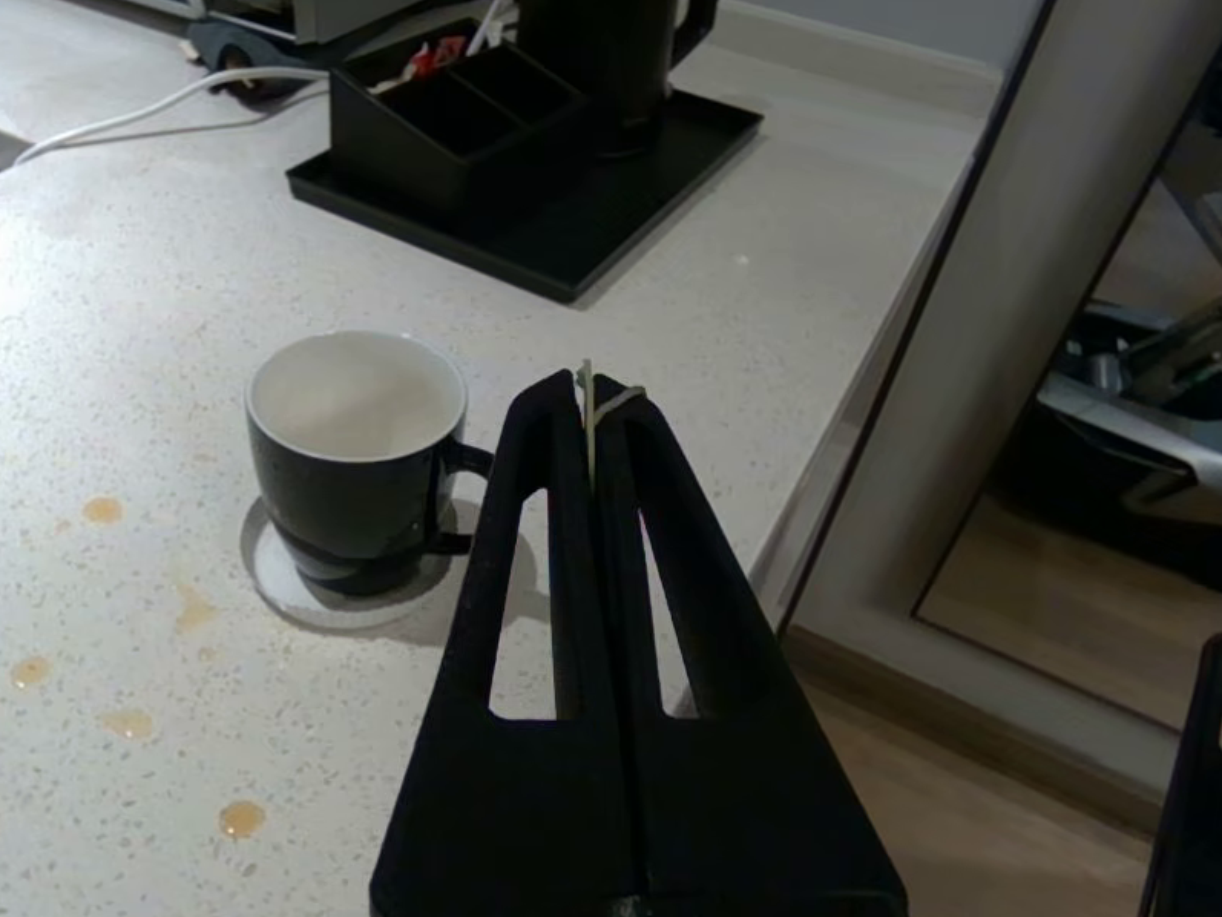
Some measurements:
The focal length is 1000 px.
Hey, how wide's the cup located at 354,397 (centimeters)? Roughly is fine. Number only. 9
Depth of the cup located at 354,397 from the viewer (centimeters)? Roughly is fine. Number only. 42
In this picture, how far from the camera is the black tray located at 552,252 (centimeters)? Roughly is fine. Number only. 69
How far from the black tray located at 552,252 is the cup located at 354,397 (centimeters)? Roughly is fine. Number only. 30
